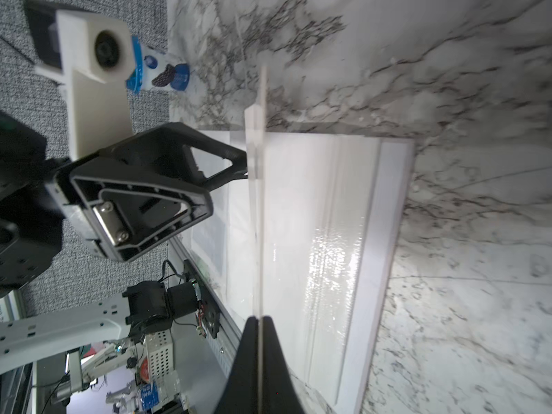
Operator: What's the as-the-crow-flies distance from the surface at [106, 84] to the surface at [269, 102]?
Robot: 17.0 cm
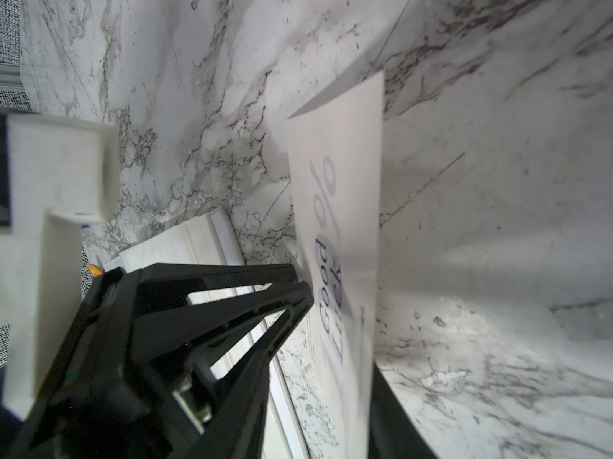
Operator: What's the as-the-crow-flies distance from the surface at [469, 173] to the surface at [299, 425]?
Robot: 21.1 cm
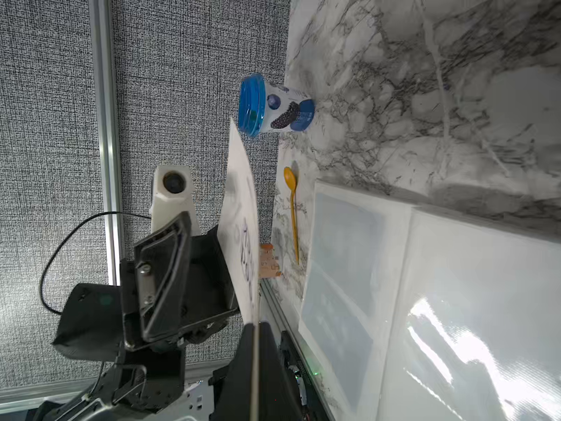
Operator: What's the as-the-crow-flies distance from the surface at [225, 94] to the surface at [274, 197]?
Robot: 27.6 cm
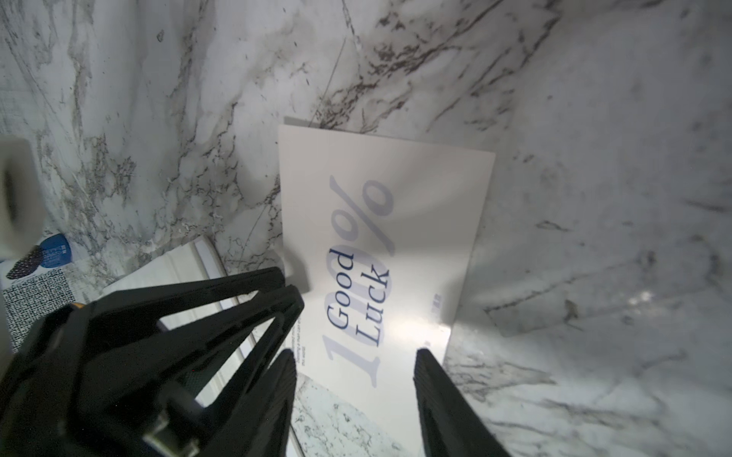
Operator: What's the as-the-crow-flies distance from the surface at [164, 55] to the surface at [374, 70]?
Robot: 15.1 cm
